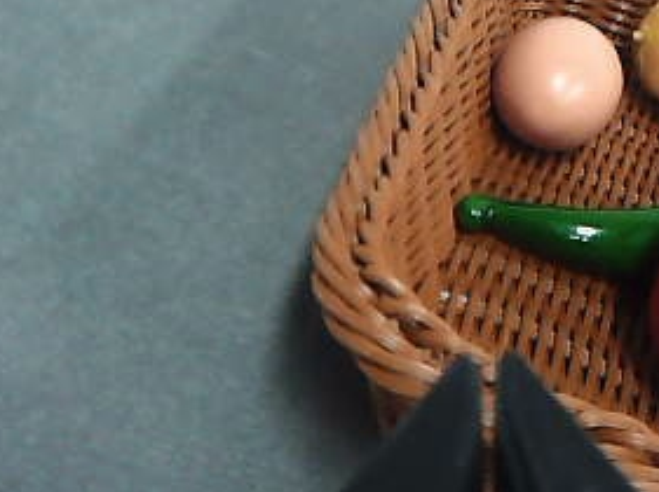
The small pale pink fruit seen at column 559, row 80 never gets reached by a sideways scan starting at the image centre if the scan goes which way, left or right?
left
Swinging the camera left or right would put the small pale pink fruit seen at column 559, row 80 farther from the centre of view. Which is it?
left
